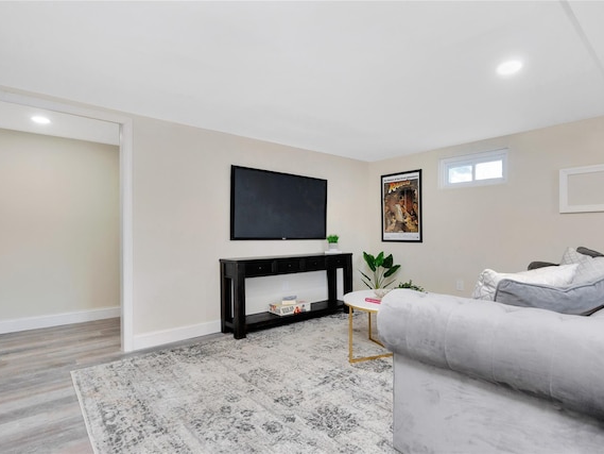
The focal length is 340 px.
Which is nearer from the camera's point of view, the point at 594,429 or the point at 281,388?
the point at 594,429

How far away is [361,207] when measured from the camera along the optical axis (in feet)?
17.8

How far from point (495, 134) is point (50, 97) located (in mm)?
4533

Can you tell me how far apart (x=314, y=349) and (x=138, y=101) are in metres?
2.72

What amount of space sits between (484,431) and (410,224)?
387cm

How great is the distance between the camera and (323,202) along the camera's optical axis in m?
4.83

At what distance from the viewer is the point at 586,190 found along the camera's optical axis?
3389mm

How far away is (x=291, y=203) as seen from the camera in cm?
444

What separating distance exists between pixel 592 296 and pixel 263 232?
3.30 m

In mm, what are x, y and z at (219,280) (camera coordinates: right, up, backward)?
(-929, -598, -3820)

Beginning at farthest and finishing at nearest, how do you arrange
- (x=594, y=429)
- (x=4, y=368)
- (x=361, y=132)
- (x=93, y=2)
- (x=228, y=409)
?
(x=361, y=132) > (x=4, y=368) > (x=228, y=409) > (x=93, y=2) > (x=594, y=429)

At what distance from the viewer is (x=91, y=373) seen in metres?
2.65

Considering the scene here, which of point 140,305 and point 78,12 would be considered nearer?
point 78,12

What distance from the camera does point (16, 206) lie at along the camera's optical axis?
3907 millimetres

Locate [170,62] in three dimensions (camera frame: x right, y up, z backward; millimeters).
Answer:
(-888, 1112, -2300)

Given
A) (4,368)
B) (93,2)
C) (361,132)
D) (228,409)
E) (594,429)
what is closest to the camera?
(594,429)

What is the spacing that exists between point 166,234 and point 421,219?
133 inches

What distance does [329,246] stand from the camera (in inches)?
189

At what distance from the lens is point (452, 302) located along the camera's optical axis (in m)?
1.36

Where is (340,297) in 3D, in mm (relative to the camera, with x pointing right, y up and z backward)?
(572, -1041, -5006)

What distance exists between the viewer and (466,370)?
4.07 ft

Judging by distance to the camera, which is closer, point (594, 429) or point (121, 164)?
point (594, 429)

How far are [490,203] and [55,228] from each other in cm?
532
